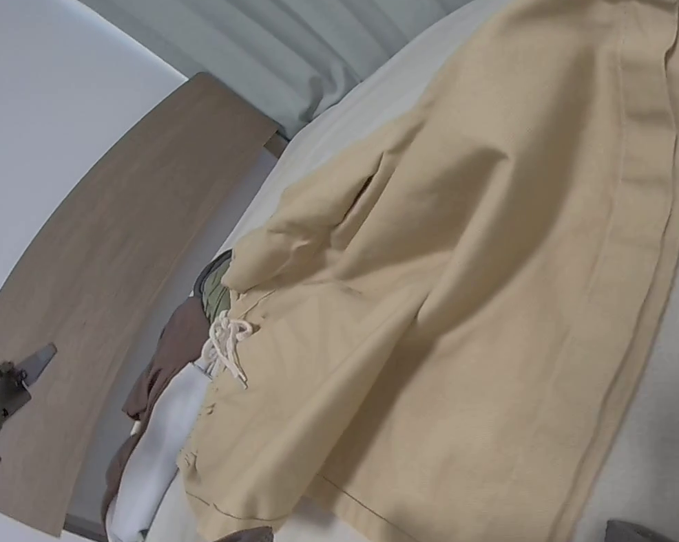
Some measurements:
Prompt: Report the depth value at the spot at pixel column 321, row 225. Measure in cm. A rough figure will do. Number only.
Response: 23

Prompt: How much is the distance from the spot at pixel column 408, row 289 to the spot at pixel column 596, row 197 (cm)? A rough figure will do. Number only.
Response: 9

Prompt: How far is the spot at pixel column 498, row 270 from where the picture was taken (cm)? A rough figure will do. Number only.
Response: 13

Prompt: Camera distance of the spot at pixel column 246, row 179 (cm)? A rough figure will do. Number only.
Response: 135

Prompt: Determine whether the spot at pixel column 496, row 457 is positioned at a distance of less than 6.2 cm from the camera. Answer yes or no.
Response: no

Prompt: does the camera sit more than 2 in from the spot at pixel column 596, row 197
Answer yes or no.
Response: yes

